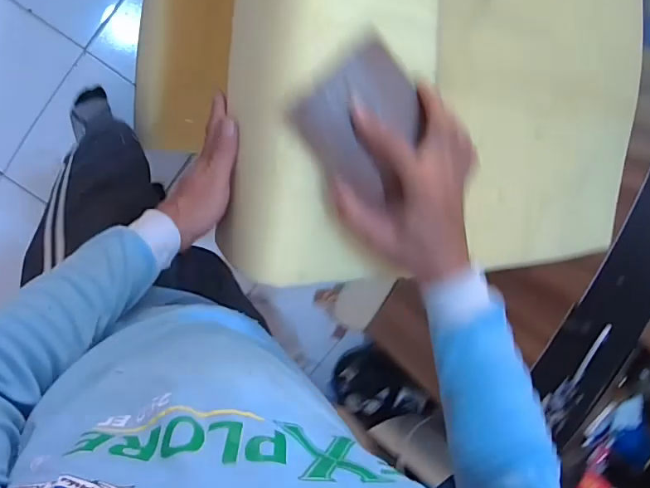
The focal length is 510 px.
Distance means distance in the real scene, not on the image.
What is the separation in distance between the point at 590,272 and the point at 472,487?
880 mm

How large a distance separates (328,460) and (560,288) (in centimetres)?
99.8

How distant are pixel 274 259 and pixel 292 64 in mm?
177

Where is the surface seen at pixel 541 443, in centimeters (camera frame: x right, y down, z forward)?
(20.8, 18.2, 41.6)

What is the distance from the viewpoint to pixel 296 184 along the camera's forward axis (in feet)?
1.483

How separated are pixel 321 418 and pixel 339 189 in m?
0.196

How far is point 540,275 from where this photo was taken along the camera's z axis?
3.706ft

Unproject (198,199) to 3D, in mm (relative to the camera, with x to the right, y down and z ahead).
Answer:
(-121, -42, 476)

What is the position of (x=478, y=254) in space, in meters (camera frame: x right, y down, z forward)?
(0.188, 0.016, 0.605)

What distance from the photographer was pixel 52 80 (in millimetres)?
1115

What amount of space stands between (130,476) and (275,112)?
0.324 m

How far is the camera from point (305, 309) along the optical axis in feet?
5.242

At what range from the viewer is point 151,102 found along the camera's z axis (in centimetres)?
108.5

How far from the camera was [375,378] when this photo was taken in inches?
66.01

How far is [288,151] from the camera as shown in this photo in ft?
1.464

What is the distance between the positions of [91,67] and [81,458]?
3.830 feet

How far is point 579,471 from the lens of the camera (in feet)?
3.308

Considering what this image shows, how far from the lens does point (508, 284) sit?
3.703 feet
